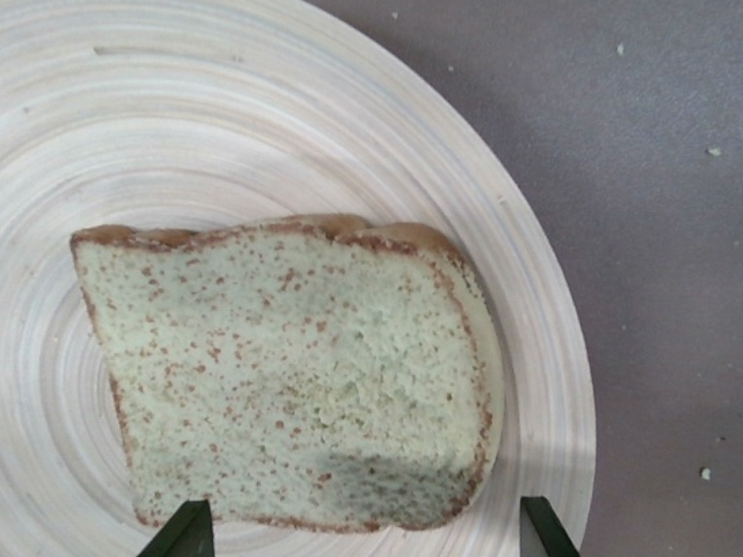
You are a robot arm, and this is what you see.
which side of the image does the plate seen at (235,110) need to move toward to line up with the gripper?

Right

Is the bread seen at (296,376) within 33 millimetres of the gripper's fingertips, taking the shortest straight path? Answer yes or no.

No

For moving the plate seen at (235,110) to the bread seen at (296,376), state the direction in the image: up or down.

Down

